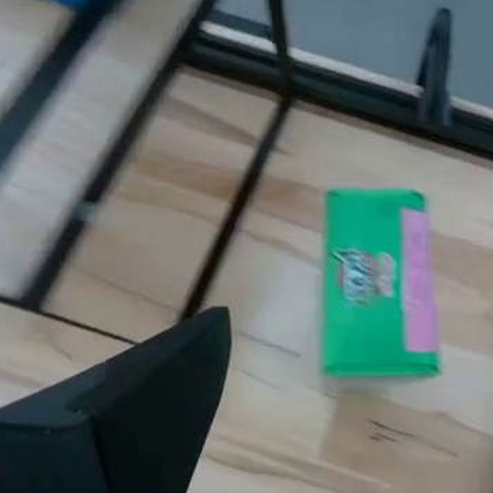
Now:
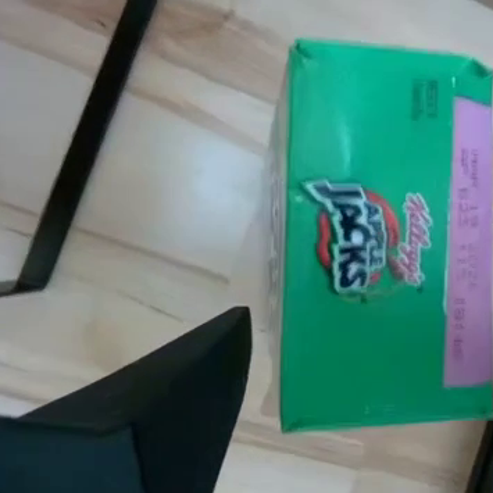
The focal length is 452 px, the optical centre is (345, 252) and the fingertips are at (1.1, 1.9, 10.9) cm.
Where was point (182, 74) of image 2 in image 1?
[271, 220]
